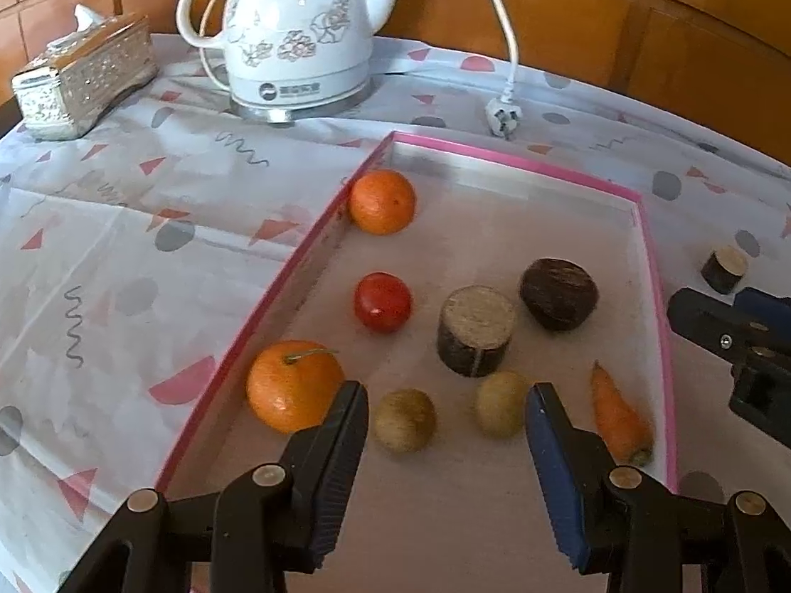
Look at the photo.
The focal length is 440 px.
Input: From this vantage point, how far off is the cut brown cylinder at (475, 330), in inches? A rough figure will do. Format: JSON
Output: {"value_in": 7}
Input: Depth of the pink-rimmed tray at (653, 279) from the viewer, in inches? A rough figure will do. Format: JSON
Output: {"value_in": 9}
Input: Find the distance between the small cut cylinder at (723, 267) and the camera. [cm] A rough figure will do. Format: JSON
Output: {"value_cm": 27}
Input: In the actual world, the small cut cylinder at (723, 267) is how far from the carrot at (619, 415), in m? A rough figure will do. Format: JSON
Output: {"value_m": 0.17}
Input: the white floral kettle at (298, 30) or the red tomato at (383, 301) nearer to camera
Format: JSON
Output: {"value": "red tomato"}
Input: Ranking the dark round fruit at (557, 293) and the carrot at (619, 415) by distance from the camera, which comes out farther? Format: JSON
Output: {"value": "dark round fruit"}
